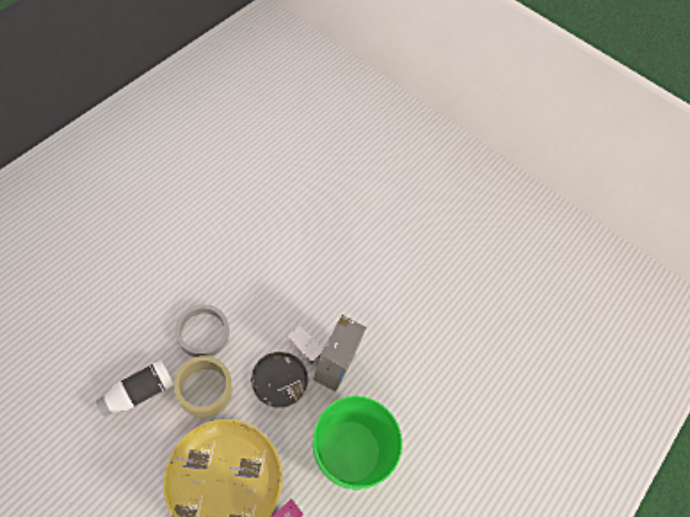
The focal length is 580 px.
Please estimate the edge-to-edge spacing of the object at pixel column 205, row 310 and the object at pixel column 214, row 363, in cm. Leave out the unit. 1.2
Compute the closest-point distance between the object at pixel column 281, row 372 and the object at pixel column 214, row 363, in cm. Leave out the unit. 3.2
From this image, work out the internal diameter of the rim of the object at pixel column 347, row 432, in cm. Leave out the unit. 13.1
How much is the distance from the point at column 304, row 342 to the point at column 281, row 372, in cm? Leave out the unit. 6.6
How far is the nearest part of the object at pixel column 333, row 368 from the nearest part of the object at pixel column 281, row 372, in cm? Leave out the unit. 1.0
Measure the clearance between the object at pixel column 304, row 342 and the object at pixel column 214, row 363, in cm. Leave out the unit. 12.0
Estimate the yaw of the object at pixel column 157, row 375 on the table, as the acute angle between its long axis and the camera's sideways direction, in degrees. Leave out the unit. 34
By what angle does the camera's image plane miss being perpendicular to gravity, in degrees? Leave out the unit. 29
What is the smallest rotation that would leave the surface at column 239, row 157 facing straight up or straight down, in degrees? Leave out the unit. 0
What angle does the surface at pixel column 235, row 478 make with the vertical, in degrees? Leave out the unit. 90
